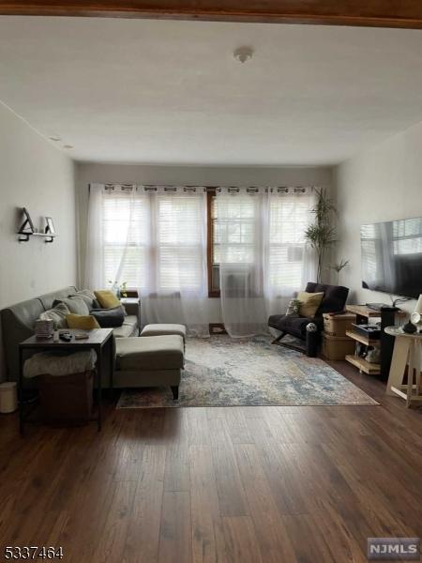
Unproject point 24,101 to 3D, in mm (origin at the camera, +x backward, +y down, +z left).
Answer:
(-3549, -1542, 1599)

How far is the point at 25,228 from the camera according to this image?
4.05m

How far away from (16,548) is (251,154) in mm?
4927

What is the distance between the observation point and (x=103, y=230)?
621 cm

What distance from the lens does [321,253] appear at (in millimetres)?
6484

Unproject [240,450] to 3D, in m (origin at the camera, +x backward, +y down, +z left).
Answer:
(-2.74, 1.12, -0.20)

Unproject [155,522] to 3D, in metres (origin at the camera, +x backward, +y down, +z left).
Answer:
(-2.04, 1.18, 0.27)

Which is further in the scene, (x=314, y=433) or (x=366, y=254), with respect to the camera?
(x=366, y=254)

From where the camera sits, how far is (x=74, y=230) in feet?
19.8

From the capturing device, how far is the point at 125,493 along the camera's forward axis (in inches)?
89.5

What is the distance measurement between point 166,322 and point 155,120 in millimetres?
3241

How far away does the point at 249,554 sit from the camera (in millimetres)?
1817

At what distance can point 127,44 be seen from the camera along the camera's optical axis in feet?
8.32

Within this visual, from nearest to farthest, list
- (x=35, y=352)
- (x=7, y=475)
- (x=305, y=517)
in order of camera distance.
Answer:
1. (x=305, y=517)
2. (x=7, y=475)
3. (x=35, y=352)

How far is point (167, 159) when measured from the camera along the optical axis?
19.2 feet

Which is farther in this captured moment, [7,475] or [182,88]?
[182,88]

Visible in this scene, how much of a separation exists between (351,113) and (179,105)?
1.58 meters

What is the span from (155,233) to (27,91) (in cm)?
314

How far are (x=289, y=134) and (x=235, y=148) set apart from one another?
0.86m

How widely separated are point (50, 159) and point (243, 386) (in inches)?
137

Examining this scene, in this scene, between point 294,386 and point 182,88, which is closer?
point 182,88

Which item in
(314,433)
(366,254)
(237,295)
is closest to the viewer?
(314,433)

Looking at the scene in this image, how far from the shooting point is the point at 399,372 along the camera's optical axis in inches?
149
